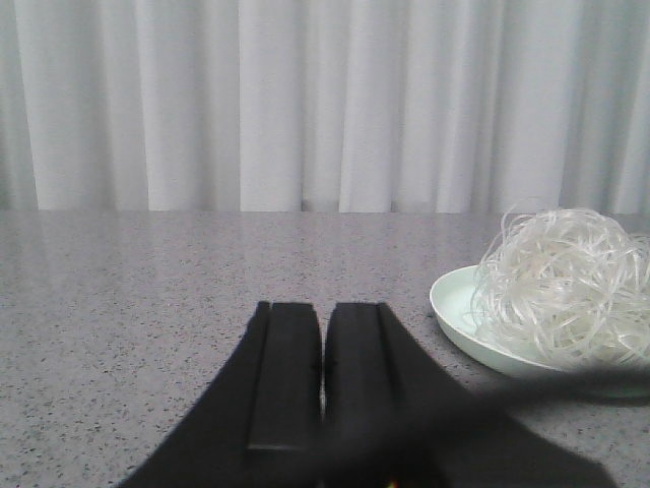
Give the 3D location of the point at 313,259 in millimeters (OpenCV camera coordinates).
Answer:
(-13, 40, 526)

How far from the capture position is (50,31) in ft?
2.20

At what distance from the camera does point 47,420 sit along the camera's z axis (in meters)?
0.27

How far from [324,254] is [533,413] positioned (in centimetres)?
29.8

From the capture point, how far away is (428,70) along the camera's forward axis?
2.317ft

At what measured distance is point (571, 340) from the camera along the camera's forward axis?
1.004 feet

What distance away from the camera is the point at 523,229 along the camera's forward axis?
1.246 ft

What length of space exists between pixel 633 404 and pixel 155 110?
2.085ft

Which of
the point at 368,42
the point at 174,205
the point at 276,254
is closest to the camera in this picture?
the point at 276,254

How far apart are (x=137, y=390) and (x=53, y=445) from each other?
0.05 meters

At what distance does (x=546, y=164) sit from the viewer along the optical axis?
2.363 feet

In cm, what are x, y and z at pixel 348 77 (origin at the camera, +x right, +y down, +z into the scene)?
(3.2, -19.7, 68.4)

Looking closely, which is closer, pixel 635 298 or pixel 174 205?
pixel 635 298

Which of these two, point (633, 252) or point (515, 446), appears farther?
point (633, 252)

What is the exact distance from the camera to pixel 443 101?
27.71 inches

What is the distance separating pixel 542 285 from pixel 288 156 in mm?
458

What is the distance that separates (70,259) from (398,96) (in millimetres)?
472

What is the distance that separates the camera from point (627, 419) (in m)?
0.27

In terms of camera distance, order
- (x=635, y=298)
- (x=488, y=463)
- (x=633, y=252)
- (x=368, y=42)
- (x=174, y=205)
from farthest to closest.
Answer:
(x=174, y=205)
(x=368, y=42)
(x=633, y=252)
(x=635, y=298)
(x=488, y=463)

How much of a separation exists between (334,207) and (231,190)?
0.516 ft

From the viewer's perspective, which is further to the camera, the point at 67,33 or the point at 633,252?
the point at 67,33

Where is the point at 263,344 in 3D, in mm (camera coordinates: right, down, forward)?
(-12, 23, 95)

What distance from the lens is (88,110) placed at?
71.5 cm
